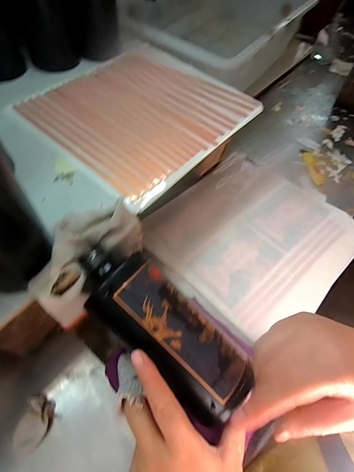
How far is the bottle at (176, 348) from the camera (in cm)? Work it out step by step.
Endpoints: (86, 255), (238, 407)
Real size ~ 20.5 cm
Size in the image = sqrt((238 - 86)**2 + (407 - 255)**2) = 215 px
Focal length ~ 280 px
Depth = focal length * real size / size in the image = 280 * 20.5 / 215 = 26.7 cm
